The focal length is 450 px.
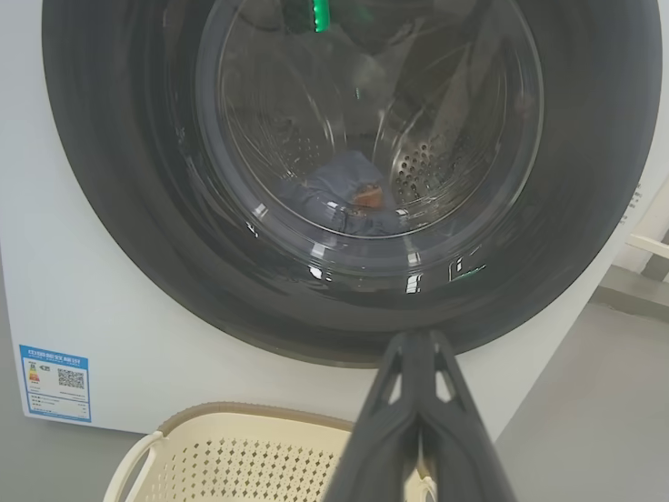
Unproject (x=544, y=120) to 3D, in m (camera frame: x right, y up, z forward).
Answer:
(0.175, 0.111, 0.346)

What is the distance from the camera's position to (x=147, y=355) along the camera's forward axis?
479mm

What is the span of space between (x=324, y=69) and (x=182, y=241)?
0.19 metres

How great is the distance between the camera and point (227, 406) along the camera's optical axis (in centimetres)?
46.8

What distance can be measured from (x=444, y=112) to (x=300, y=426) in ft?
1.15

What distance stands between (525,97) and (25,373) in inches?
21.49

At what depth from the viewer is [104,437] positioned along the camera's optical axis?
54.6 cm

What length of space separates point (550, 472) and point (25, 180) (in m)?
0.74

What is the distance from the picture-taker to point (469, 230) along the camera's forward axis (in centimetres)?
42.2

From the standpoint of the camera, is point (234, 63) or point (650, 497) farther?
point (650, 497)

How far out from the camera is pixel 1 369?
23.13 inches

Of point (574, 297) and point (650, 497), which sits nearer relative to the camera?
point (574, 297)

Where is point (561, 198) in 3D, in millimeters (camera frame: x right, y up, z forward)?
(198, 47, 360)

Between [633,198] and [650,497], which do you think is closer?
[633,198]

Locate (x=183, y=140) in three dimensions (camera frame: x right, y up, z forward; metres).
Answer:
(-0.115, 0.086, 0.378)

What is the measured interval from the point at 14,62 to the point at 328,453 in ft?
1.41

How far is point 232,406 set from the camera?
469 millimetres

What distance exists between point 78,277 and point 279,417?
22.5 centimetres

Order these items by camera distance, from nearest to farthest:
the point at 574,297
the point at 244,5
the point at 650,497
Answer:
the point at 244,5 → the point at 574,297 → the point at 650,497

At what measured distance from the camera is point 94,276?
43.3 cm

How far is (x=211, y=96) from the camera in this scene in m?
0.37

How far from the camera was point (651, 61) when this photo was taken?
28.7 cm

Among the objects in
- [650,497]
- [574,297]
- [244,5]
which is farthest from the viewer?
[650,497]
